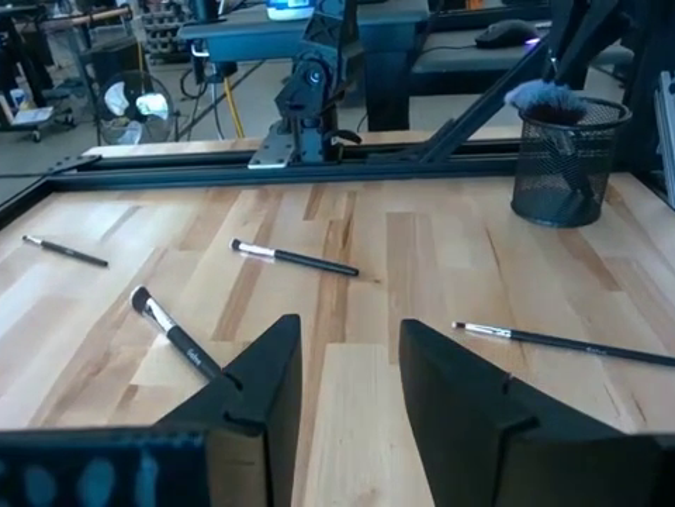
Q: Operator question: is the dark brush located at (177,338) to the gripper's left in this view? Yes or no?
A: Yes.
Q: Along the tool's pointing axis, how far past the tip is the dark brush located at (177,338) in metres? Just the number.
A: 0.196
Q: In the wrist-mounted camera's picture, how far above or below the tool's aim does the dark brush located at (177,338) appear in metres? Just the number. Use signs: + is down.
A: 0.114
